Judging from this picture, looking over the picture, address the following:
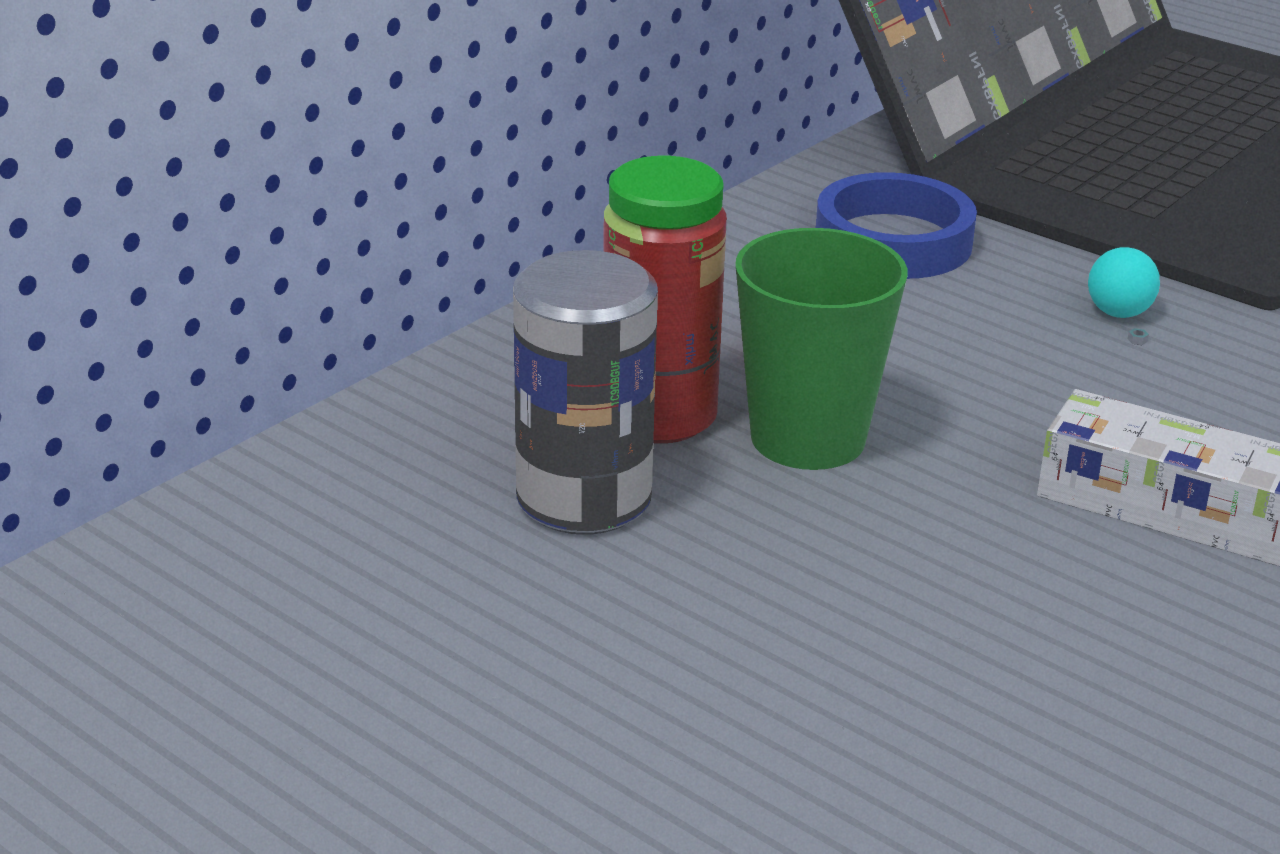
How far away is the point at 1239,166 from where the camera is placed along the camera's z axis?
1.296m

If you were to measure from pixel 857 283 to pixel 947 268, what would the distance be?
0.618ft

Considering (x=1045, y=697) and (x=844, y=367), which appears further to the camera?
(x=844, y=367)

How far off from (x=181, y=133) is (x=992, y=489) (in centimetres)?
51.7

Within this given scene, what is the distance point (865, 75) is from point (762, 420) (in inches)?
31.85

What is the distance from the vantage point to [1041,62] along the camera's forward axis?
1378 mm

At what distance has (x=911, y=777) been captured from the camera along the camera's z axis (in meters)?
0.816

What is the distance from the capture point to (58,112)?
109.8cm

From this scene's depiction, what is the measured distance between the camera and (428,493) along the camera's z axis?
0.982 metres

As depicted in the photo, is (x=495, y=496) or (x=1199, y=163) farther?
(x=1199, y=163)

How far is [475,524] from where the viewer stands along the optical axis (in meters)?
0.960

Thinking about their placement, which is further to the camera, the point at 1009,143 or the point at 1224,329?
the point at 1009,143

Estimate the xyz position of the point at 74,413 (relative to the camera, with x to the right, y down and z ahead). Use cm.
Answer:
(-33.4, -0.8, 118.5)

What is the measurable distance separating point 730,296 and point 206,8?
343 millimetres

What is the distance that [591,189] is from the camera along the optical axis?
1496mm

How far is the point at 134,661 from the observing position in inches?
34.19

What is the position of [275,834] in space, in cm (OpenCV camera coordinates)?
(-14.2, 15.9, 78.1)
